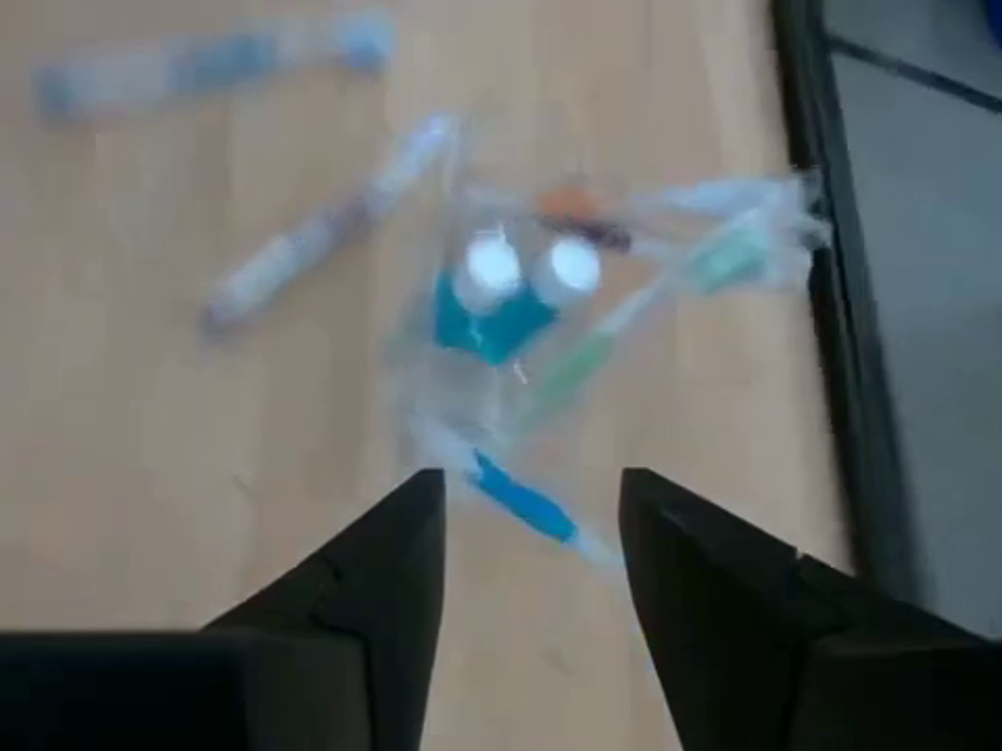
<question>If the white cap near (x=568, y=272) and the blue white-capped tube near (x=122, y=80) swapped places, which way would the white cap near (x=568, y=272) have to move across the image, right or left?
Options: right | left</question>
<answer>left</answer>
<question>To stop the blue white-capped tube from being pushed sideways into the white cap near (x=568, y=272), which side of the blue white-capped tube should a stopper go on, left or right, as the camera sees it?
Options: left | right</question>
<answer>right</answer>
